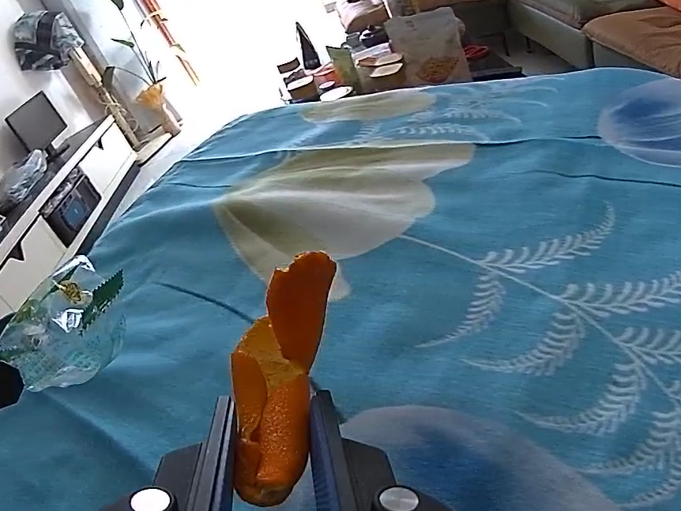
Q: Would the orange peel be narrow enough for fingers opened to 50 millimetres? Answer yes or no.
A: yes
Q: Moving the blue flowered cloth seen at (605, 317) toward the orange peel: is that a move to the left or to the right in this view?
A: left
